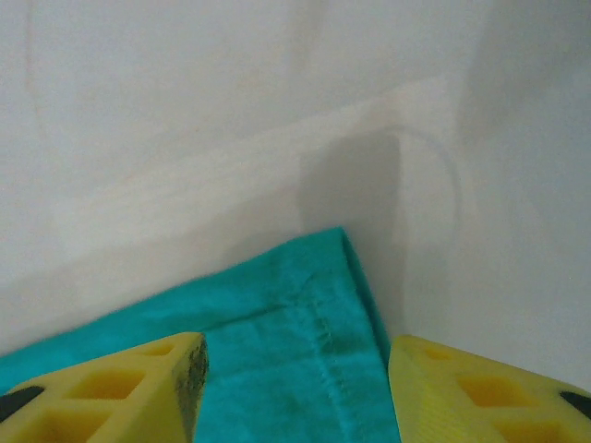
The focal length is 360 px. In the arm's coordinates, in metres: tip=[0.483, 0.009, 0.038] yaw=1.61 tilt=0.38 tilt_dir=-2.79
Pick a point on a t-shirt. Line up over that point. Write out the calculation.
T-shirt: pixel (305, 322)
Going straight down, the gripper lands at: (305, 326)
Offset right in the image ≈ -0.001 m
Offset up in the image ≈ 0.001 m
Image right, in the arm's axes = (cos(yaw), sin(yaw)) = (cos(1.61), sin(1.61)) = (-0.039, 0.999)
Image up, in the arm's axes = (-sin(yaw), cos(yaw)) = (-0.999, -0.039)
Move = offset right · image right + offset up · image up = -0.001 · (-0.039, 0.999) + 0.001 · (-0.999, -0.039) = (-0.001, -0.001) m
Goal = tip + move = (0.483, 0.009) + (-0.001, -0.001) = (0.482, 0.008) m
Length of the move = √((-0.001)² + (-0.001)²) = 0.001 m
Lined up already (within 0.02 m)? 0.001 < 0.02, so yes
